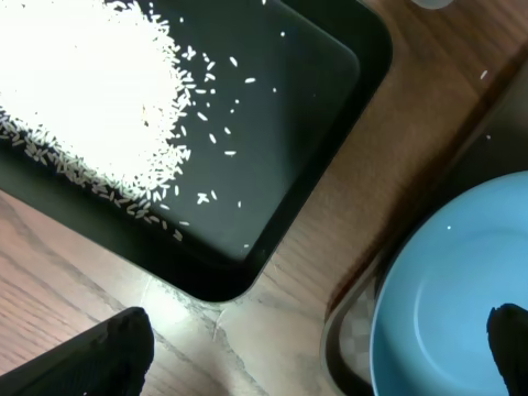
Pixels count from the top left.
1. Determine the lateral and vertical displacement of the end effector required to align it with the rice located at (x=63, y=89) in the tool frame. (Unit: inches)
6.2 in left; 1.5 in up
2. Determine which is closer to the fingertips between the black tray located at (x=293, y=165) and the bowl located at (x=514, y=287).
The black tray
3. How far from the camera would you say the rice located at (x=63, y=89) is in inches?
8.5 in
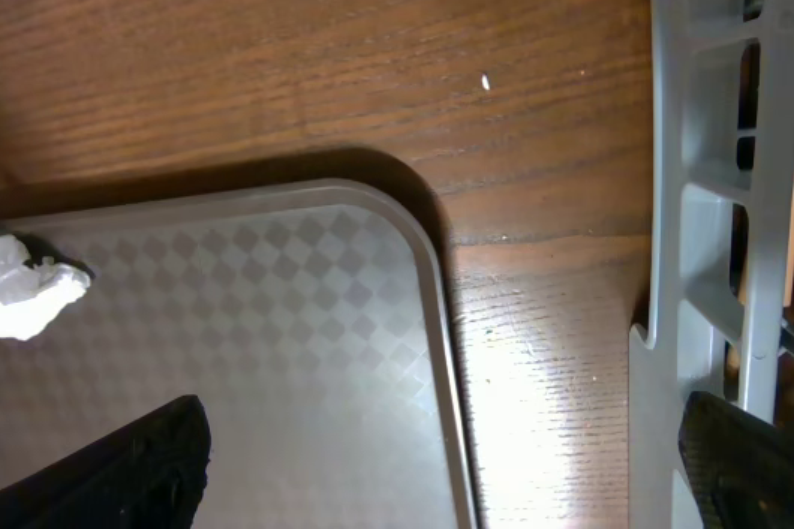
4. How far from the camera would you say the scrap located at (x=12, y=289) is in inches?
9.9 in
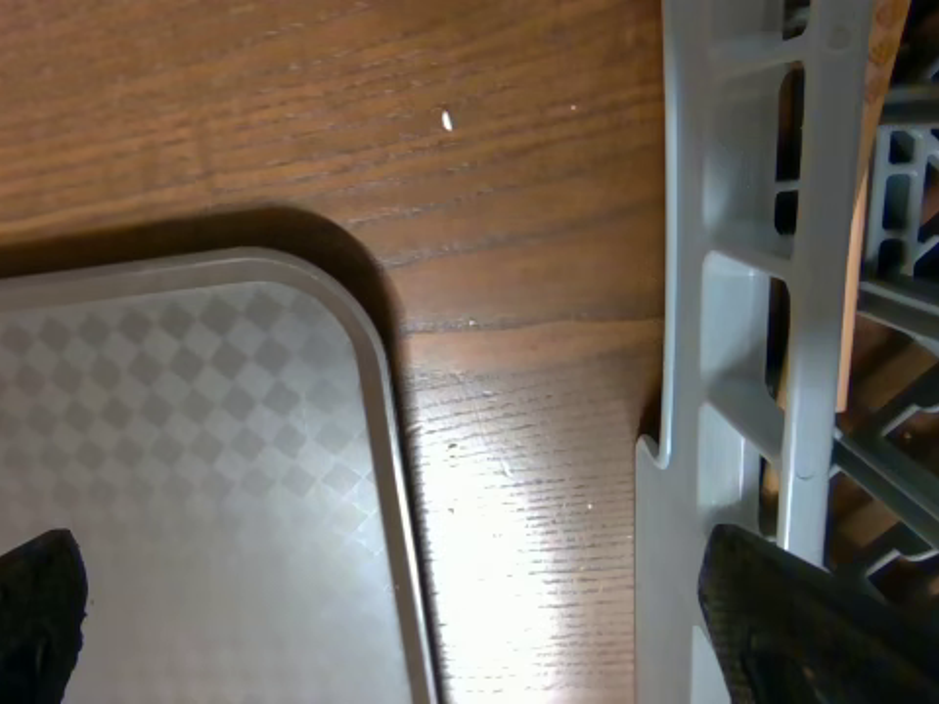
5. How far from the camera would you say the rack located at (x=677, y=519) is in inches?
7.6 in
